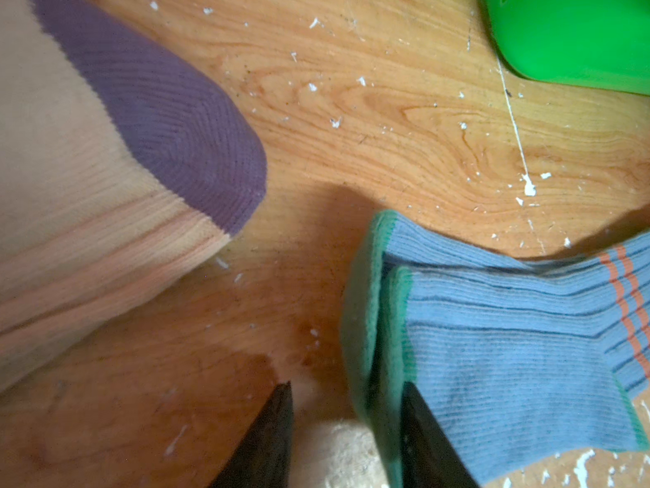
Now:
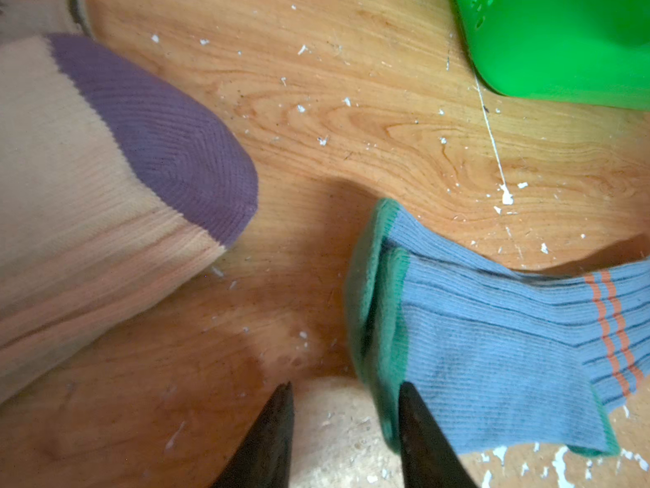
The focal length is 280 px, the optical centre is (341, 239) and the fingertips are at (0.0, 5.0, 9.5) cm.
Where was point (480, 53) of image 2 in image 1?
[504, 32]
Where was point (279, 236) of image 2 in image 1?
[289, 225]
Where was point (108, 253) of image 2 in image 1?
[101, 241]
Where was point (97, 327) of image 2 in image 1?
[89, 322]
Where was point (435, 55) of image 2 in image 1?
[455, 33]
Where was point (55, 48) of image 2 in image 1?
[37, 5]
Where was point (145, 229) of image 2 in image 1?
[141, 215]
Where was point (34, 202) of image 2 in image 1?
[17, 182]
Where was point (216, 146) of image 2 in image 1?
[220, 122]
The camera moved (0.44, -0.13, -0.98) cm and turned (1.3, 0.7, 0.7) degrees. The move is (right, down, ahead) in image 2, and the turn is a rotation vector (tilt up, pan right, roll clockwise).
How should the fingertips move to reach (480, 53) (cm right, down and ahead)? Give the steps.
Match in image 1: (504, 32)
Lens distortion: small, but non-square pixels can throw off triangulation
Depth ≈ 18.0 cm
Right of the camera ≈ 8.9 cm
Down from the camera ≈ -11.2 cm
Offset = (right, down, depth) - fingertips = (8.9, -11.2, 18.0) - (0.0, 5.0, 9.5) = (8.9, -16.2, 8.5) cm
Is that point where the fingertips would close? no
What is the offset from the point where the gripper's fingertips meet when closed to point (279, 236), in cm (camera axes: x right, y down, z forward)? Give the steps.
Match in image 1: (289, 225)
Lens distortion: small
With the camera's turn undone = (289, 225) rotated by (-1.3, -0.7, -0.7) degrees = (285, 232)
Disparity in x = 285 - 279 = 6 px, too small to triangulate
Depth ≈ 12.0 cm
Right of the camera = (x - centre x) × depth / focal length = (279 - 341) × 12.0 / 280 = -2.7 cm
Down from the camera = (y - centre y) × depth / focal length = (236 - 239) × 12.0 / 280 = -0.1 cm
Offset = (right, down, depth) - fingertips = (-2.7, -0.1, 12.0) - (0.0, 5.0, 9.5) = (-2.7, -5.1, 2.5) cm
Is that point where the fingertips would close? no
